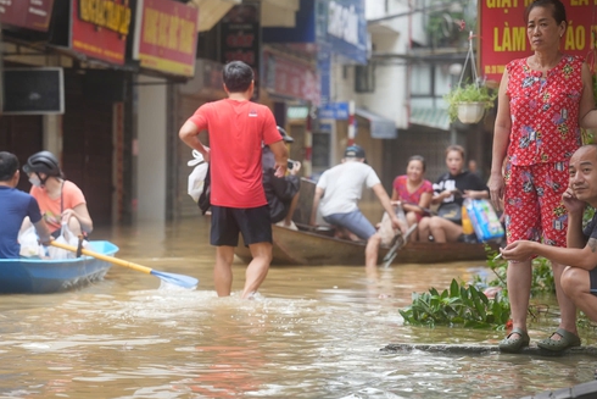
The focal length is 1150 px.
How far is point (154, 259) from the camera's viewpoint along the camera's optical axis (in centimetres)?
1410

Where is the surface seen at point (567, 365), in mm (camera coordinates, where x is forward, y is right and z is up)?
(5693, 1327, -818)

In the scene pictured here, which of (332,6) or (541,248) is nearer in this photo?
(541,248)

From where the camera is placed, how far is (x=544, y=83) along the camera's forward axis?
6049mm

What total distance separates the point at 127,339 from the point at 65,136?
46.8 ft

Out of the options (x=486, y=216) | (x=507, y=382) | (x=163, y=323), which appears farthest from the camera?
(x=486, y=216)

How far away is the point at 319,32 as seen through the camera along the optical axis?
90.0ft

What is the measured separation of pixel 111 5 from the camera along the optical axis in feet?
60.0

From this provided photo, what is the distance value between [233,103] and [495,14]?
6.63 feet

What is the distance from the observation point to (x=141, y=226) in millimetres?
20982

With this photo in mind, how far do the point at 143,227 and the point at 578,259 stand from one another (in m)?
15.8

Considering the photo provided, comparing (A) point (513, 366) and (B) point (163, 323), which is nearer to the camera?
(A) point (513, 366)

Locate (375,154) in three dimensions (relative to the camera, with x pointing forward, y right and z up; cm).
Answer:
(4396, 296, 172)

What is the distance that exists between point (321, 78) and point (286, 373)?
29669 mm

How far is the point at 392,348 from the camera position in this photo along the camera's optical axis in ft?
20.2

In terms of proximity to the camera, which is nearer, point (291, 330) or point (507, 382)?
point (507, 382)

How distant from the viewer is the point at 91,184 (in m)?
21.6

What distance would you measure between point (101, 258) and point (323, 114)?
25.6 meters

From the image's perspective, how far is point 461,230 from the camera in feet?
47.2

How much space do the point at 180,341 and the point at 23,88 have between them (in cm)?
989

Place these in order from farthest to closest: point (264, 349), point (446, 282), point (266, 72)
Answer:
1. point (266, 72)
2. point (446, 282)
3. point (264, 349)

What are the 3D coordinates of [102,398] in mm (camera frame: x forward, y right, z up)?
(4849, -820, -833)

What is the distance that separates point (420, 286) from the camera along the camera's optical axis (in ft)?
36.1
